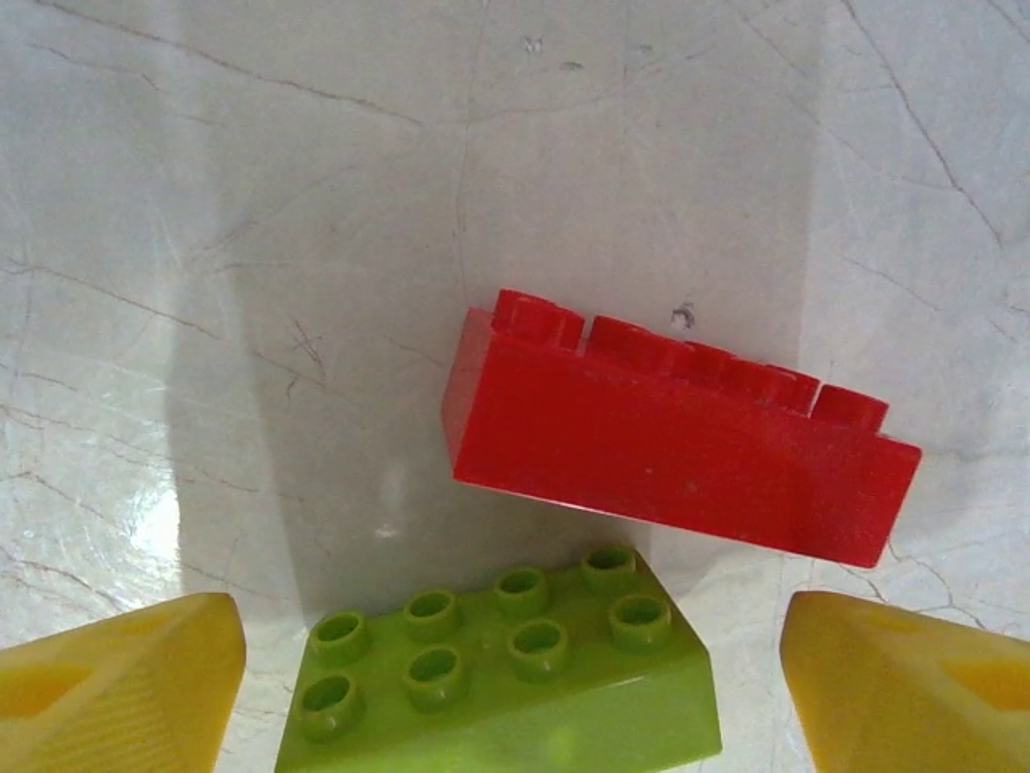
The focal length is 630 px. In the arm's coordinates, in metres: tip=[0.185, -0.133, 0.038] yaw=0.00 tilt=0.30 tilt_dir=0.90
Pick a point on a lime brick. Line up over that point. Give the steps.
Lime brick: at (507, 678)
Spot straight below the gripper: (496, 586)
Error right in the image ≈ -0.001 m
Error up in the image ≈ -0.008 m
Image right, in the arm's axes = (cos(yaw), sin(yaw)) = (cos(0.00), sin(0.00)) = (1.000, 0.000)
Image up, in the arm's axes = (-sin(yaw), cos(yaw)) = (0.000, 1.000)
Move = error right · image right + error up · image up = -0.001 · (1.000, 0.000) + (-0.008) · (0.000, 1.000) = (-0.001, -0.008) m
Goal = tip + move = (0.185, -0.133) + (-0.001, -0.008) = (0.184, -0.141) m
Length of the move = √((-0.001)² + (-0.008)²) = 0.008 m
Lined up before moving (within 0.02 m)? 0.008 < 0.02, so yes
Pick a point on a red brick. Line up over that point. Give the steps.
Red brick: at (676, 437)
Spot straight below the gripper: (496, 586)
Error right in the image ≈ 0.020 m
Error up in the image ≈ 0.030 m
Image right, in the arm's axes = (cos(yaw), sin(yaw)) = (cos(0.00), sin(0.00)) = (1.000, 0.000)
Image up, in the arm's axes = (-sin(yaw), cos(yaw)) = (0.000, 1.000)
Move = error right · image right + error up · image up = 0.020 · (1.000, 0.000) + 0.030 · (0.000, 1.000) = (0.020, 0.030) m
Goal = tip + move = (0.185, -0.133) + (0.020, 0.030) = (0.205, -0.103) m
Length of the move = √(0.020² + 0.030²) = 0.036 m
Lined up before moving (within 0.02 m)? 0.036 ≥ 0.02, so no
